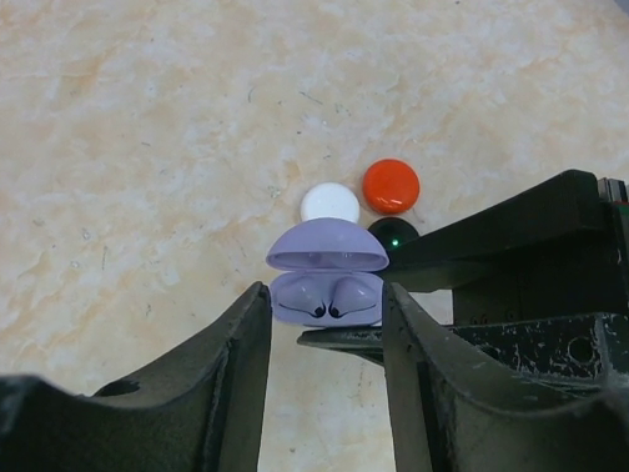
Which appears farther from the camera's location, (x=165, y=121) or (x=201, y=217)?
(x=165, y=121)

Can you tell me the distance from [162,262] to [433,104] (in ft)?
0.937

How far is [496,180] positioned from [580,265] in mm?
293

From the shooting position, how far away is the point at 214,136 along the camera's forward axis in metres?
0.428

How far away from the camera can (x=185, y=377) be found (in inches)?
3.15

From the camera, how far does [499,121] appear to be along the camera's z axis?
46.3 centimetres

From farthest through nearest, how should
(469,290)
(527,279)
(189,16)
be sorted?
(189,16) → (469,290) → (527,279)

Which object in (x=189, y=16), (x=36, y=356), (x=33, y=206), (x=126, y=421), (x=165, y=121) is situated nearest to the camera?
(x=126, y=421)

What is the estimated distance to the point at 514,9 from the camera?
51.3cm

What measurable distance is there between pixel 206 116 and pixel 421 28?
0.238 meters

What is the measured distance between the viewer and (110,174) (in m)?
0.407

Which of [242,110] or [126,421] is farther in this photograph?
[242,110]

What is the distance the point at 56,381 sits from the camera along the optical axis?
35.1 cm

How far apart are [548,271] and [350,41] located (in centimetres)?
36.6

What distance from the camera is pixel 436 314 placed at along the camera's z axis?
39.7cm

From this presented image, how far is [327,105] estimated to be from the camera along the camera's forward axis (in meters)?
0.450

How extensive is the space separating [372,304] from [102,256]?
0.892ft

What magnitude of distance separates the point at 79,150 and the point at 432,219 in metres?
0.306

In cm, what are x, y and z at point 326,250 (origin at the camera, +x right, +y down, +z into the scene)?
(0.5, 0.5, 18.3)

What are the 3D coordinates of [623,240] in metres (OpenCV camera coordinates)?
(0.099, 0.001, 0.153)

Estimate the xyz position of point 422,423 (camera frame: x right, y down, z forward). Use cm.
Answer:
(1.8, 3.1, 8.0)

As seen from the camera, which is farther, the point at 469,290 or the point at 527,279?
the point at 469,290

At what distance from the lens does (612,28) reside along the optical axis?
51.8 centimetres
